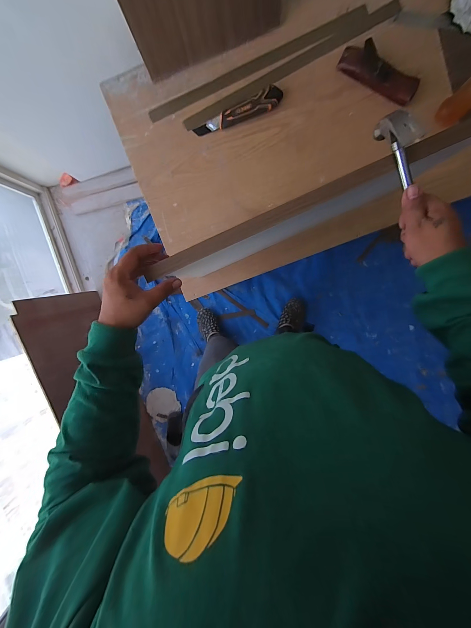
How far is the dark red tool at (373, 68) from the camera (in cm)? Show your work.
Opposite edges: (344, 48), (416, 92)
Physical size across the view ~ 20.1 cm
Apparent size = sqrt((416 - 344)**2 + (92 - 48)**2) = 84 px
Focal length ~ 260 px
Depth = focal length * physical size / apparent size = 260 * 20.1 / 84 = 62.2 cm
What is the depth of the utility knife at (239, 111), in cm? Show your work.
Opposite edges: (198, 136), (281, 89)
Physical size across the view ~ 24.0 cm
Apparent size = sqrt((281 - 198)**2 + (136 - 89)**2) = 95 px
Depth = focal length * physical size / apparent size = 260 * 24.0 / 95 = 65.7 cm
